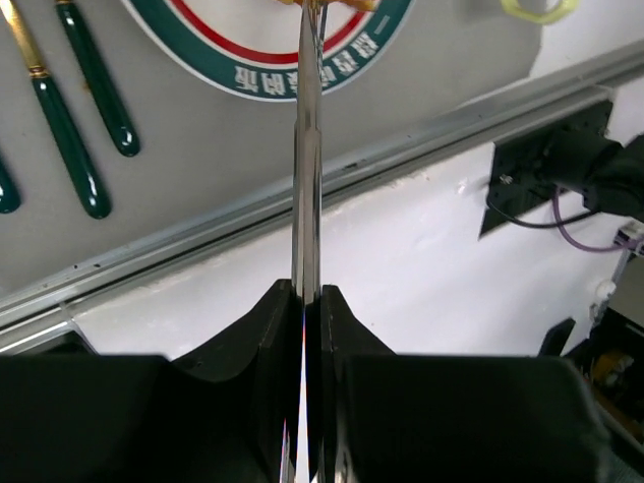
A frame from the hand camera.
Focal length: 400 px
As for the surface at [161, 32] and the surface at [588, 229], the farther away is the surface at [588, 229].
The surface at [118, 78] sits two hundred twenty-three millimetres from the camera.
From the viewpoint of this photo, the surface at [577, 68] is four hundred twenty-six millimetres away.
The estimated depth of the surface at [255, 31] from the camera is two hundred forty-one millimetres.
